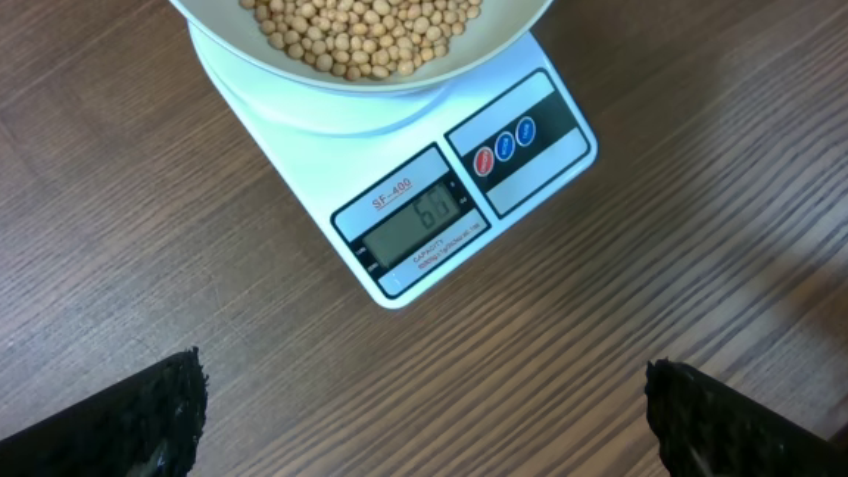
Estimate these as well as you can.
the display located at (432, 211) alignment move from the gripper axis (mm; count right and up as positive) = [-2, -38]
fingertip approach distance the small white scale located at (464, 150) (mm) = 170
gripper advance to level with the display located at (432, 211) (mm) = 155
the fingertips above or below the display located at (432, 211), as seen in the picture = below
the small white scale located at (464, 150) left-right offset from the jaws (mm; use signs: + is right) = 15
